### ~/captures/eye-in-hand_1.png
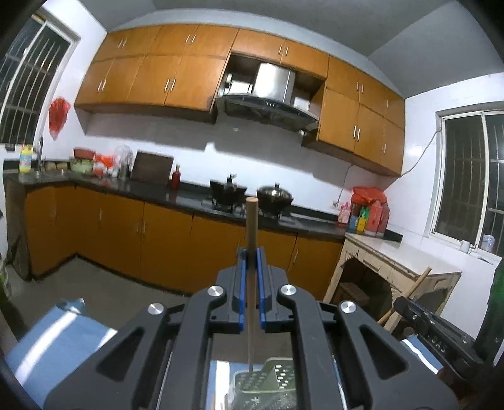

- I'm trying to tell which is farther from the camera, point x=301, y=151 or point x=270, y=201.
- I'd go with point x=301, y=151.
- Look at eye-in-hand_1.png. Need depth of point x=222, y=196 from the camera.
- Around 1.5 m.
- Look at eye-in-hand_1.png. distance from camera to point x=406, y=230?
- About 1.5 m.
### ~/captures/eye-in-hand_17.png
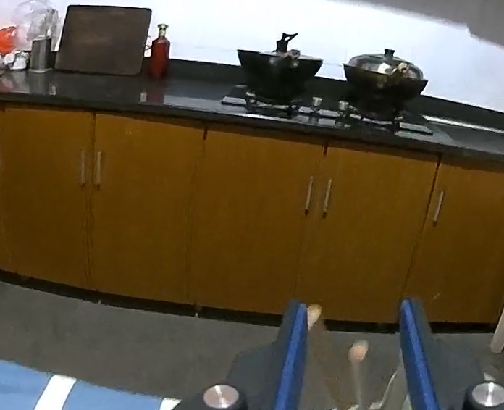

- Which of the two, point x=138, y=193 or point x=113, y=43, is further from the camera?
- Point x=113, y=43 is more distant.
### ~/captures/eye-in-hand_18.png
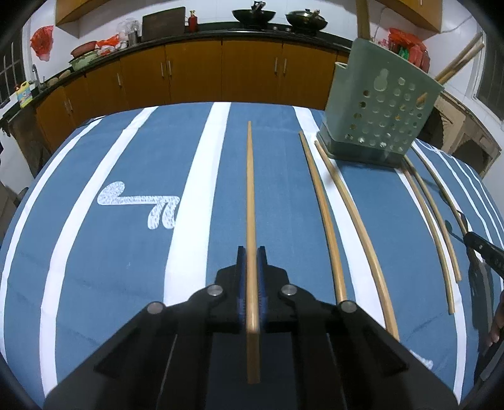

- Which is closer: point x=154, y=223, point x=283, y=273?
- Point x=283, y=273 is in front.
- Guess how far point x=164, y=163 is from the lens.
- 0.2 m.
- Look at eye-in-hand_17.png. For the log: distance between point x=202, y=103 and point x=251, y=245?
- Looks like 0.5 m.
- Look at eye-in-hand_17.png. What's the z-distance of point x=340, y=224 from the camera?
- 1.5 m or so.
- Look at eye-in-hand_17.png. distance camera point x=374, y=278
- Looks like 1.5 m.
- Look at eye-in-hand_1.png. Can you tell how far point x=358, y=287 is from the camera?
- Around 1.2 m.
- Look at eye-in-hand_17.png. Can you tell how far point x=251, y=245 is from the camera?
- It's about 1.5 m away.
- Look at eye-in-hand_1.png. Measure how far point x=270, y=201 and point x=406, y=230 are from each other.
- Best guess: 1.4 m.
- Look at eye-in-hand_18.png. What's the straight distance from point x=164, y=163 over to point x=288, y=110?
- Looks like 0.2 m.
